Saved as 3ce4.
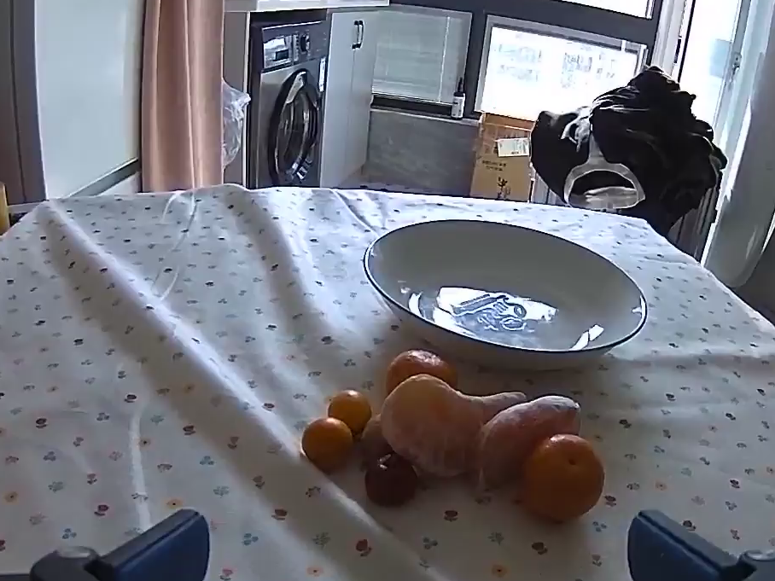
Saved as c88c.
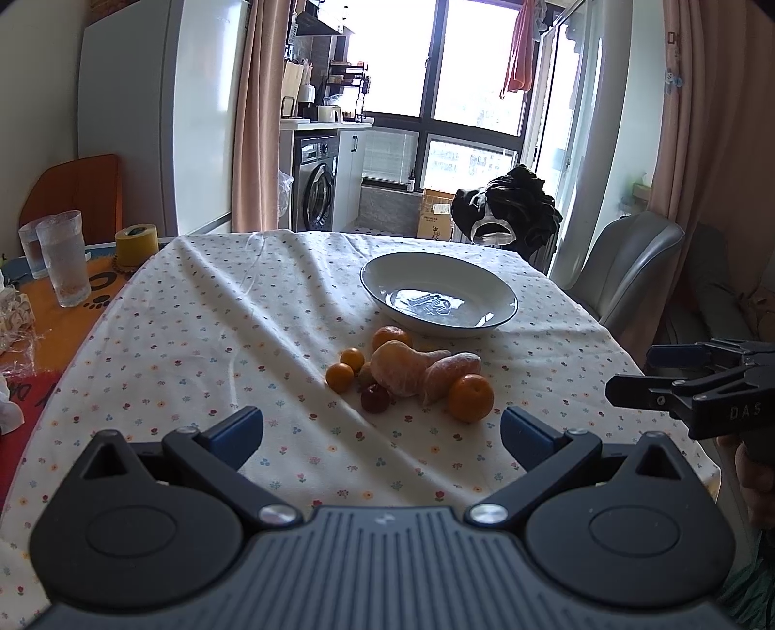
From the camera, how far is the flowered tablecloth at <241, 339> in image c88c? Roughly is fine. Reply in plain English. The depth is 37 centimetres.
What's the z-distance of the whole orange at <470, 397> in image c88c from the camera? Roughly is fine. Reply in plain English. 30 centimetres, roughly.
